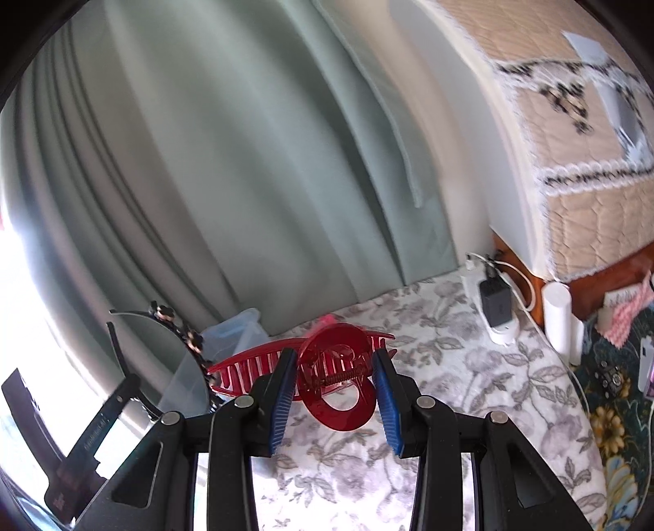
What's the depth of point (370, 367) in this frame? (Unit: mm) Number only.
116
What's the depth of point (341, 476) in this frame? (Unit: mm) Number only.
281
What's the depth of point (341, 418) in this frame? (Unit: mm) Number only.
107
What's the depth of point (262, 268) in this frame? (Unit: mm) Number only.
529
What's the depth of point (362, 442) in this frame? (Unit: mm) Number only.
315
